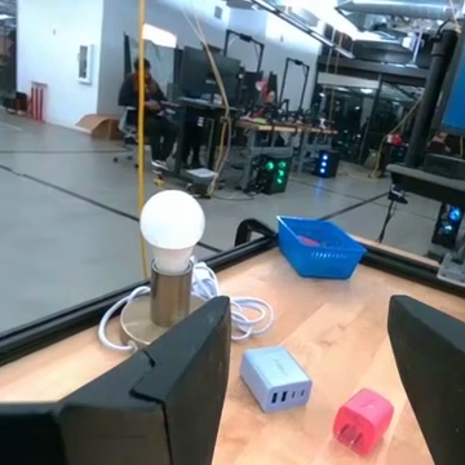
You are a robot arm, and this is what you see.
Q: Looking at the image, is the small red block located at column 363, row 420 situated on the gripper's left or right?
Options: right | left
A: right
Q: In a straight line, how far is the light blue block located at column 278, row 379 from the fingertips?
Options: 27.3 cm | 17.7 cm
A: 27.3 cm
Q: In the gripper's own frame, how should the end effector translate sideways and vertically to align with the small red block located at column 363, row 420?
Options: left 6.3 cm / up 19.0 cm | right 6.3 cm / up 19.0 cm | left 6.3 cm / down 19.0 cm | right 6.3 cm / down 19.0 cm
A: right 6.3 cm / down 19.0 cm
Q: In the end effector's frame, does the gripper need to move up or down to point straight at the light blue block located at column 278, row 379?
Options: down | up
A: down
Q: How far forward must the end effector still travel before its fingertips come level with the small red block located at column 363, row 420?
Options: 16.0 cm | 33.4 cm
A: 16.0 cm
